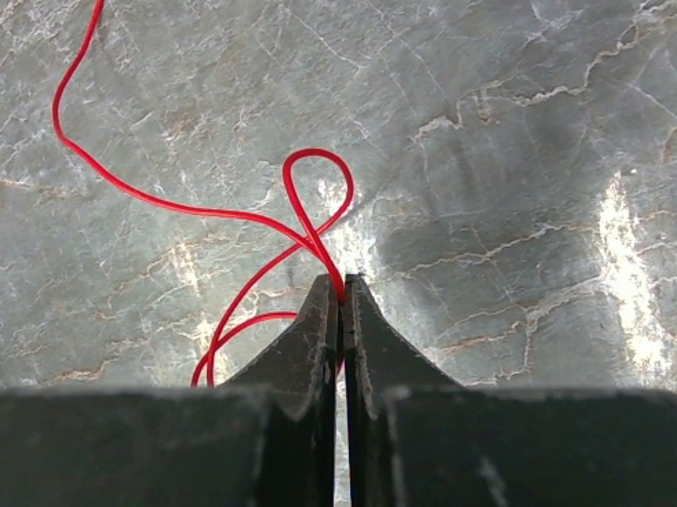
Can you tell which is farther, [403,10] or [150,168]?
[150,168]

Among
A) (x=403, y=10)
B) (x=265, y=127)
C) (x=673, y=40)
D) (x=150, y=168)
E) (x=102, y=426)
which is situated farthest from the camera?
(x=150, y=168)

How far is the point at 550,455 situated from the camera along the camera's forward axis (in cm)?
3.2

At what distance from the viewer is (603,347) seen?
0.154m

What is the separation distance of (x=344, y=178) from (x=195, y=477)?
14.4cm

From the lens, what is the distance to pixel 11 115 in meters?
0.216

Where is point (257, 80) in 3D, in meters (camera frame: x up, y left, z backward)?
(0.057, 0.027, -0.174)

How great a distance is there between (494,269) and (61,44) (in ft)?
0.581

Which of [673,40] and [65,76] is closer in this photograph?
[673,40]

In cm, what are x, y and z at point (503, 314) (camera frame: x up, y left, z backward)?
(-1.8, -5.0, -16.2)

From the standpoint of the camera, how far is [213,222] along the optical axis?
7.59 inches

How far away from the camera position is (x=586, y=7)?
136 millimetres

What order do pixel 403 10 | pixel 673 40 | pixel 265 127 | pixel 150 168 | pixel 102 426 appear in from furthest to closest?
1. pixel 150 168
2. pixel 265 127
3. pixel 403 10
4. pixel 673 40
5. pixel 102 426

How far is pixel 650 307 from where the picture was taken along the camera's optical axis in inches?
5.79

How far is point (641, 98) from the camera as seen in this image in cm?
13.6

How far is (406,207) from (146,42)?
10.9 centimetres

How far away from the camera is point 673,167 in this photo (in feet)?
0.450

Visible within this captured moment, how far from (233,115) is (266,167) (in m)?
0.021

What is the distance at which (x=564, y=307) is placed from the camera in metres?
0.156

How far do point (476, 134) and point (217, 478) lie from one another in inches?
5.46

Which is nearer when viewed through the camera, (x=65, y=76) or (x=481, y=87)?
(x=481, y=87)

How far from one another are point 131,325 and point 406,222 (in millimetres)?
121

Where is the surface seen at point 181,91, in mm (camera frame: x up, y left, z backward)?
(56, 55, -185)
